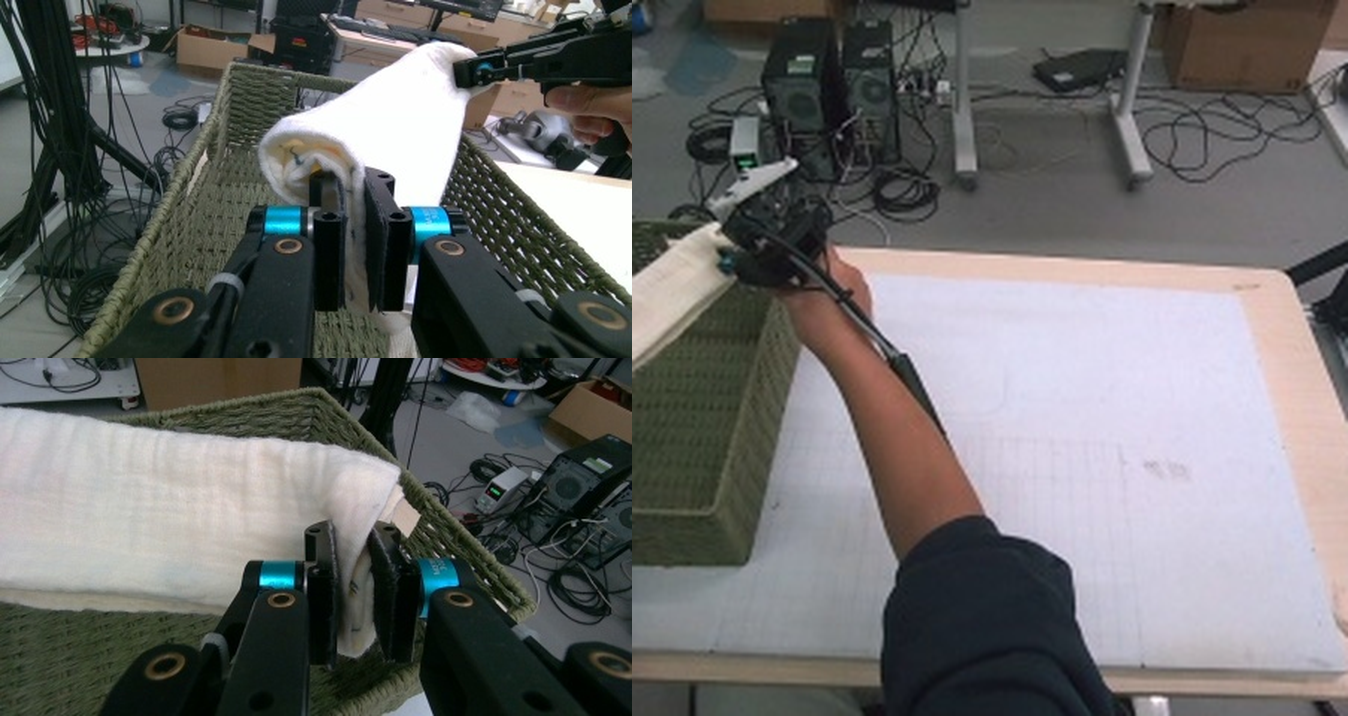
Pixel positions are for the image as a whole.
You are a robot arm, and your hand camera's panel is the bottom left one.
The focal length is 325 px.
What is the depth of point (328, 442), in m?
0.314
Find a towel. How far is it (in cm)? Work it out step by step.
Position in the image: (185, 515)
Edge pixels: (186, 612), (213, 436)
Size in pixels = √((213 - 186)² + (612 - 436)²) = 178 px
Actual size ≈ 8.1 cm
Depth = focal length × actual size / size in pixels = 325 × 8.1 / 178 = 14.8 cm
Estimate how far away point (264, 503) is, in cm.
13.9
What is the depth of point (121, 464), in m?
0.141
